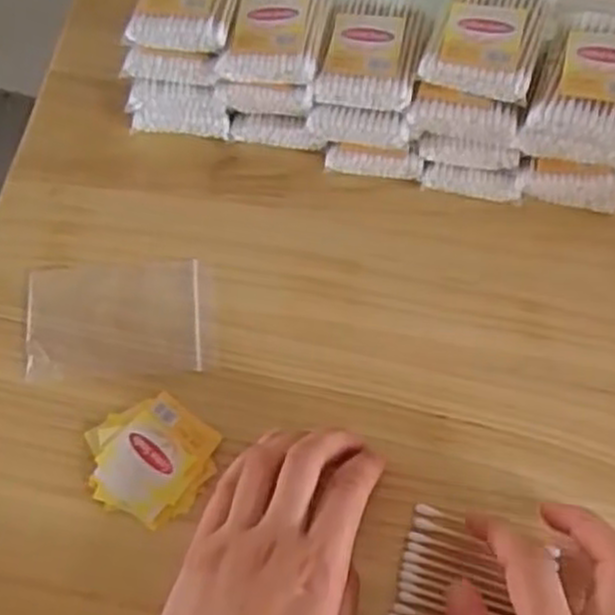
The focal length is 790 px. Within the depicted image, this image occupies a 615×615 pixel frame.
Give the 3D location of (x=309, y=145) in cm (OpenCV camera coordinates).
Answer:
(0.1, -9.8, 48.0)

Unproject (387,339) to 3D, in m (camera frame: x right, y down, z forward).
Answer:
(0.044, 0.018, 0.435)

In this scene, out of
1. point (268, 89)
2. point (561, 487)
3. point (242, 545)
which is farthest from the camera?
point (268, 89)

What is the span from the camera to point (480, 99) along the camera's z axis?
0.42 metres

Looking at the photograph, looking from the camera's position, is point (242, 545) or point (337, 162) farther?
point (337, 162)

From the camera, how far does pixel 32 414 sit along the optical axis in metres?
0.41

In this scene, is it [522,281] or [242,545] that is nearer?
[242,545]

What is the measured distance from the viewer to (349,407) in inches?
16.49

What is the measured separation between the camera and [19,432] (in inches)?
16.02

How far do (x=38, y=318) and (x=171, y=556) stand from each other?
5.89 inches

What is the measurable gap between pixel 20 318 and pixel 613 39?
1.151ft

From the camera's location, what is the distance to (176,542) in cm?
38.6

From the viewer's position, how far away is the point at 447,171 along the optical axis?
0.46 m

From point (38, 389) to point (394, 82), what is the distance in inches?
9.91

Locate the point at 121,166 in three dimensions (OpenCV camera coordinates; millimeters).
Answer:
(-112, -85, 473)

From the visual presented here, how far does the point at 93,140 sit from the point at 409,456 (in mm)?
264

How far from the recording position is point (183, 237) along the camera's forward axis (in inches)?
17.91

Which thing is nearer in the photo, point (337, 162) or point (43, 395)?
point (43, 395)

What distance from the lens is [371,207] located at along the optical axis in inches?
18.32

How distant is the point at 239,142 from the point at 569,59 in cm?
19.1

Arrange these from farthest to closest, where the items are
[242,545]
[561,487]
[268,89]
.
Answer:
1. [268,89]
2. [561,487]
3. [242,545]

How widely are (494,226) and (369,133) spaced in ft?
0.30

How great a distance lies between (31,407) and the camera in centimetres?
41.2
